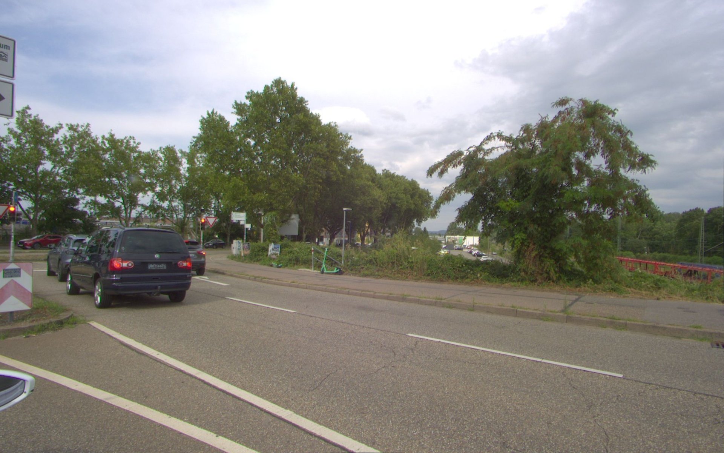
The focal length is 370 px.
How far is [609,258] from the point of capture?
11.2 m

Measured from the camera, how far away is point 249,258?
2543cm

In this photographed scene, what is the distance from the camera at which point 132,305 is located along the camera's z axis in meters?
8.20

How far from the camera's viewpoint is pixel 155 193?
206 feet

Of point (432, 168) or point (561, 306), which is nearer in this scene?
point (561, 306)

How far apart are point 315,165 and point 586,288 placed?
38330mm

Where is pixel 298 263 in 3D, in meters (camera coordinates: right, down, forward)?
(-3.58, 1.60, 20.56)

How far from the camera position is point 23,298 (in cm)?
601

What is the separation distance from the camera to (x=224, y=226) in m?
76.0

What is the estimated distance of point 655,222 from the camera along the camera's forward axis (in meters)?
10.3

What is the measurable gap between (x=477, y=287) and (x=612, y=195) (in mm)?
4519

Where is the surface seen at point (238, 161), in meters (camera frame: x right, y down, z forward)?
(-14.83, -8.32, 44.35)

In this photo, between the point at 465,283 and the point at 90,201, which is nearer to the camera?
the point at 465,283

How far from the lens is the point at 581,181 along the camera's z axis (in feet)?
39.3

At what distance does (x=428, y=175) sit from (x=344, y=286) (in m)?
5.44

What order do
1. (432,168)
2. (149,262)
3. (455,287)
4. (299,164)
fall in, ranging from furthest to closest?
(299,164) → (432,168) → (455,287) → (149,262)

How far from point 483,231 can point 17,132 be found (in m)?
54.2

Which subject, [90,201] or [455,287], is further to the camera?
[90,201]

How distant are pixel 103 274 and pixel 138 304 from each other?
105 centimetres

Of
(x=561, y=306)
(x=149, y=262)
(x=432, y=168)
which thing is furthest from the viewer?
(x=432, y=168)

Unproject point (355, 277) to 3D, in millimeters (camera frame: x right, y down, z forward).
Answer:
(-299, 1744, 15150)

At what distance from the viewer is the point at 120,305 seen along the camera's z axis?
816 centimetres

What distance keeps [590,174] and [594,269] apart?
9.75 feet
